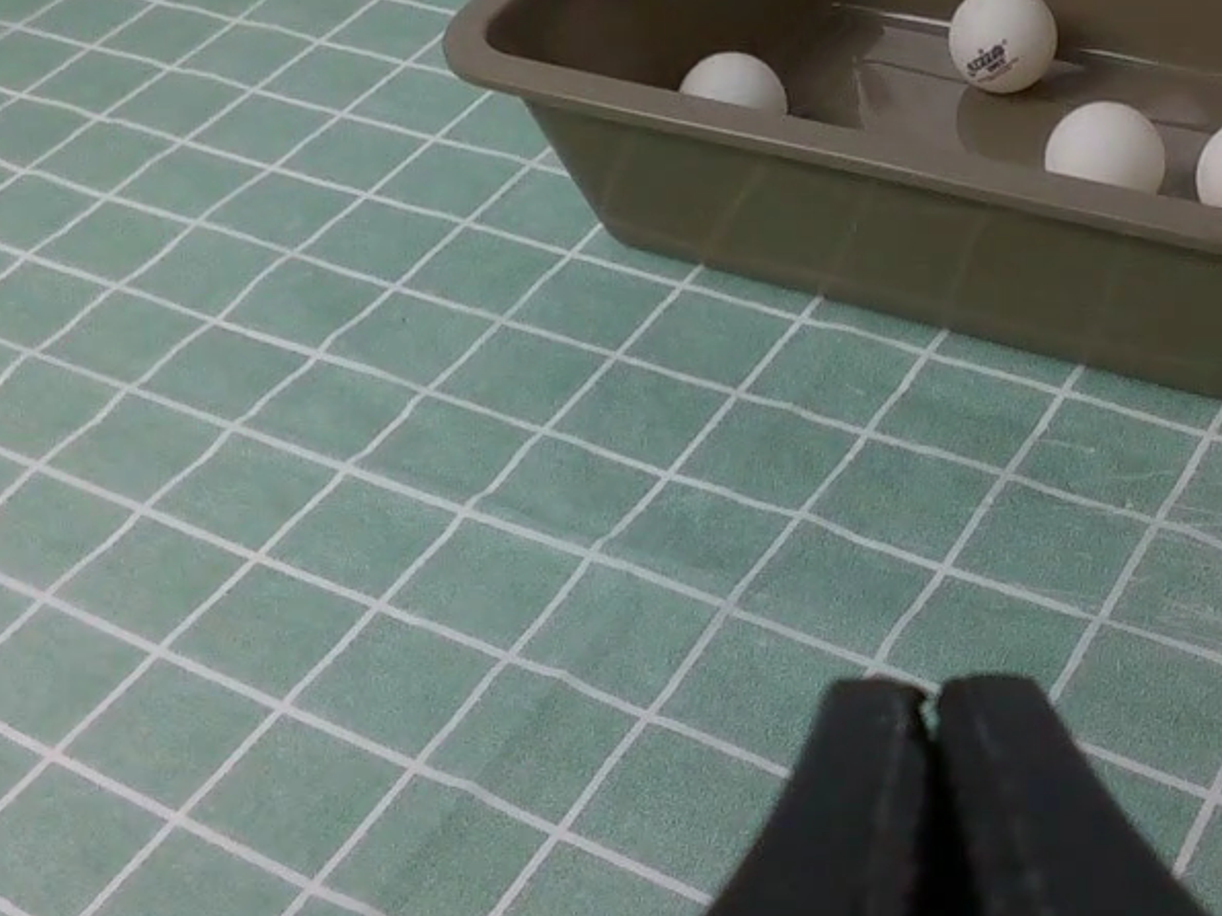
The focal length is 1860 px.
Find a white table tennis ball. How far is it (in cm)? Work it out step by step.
Position in the image: (999, 27)
Edges: (949, 39), (1056, 39)
Size in pixels = 1056 - 949 = 107 px
Actual size ≈ 4.0 cm
Distance = focal length * actual size / size in pixels = 1860 * 4.0 / 107 = 69.5 cm
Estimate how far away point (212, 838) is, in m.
0.49
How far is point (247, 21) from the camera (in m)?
0.83
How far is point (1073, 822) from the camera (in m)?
0.09
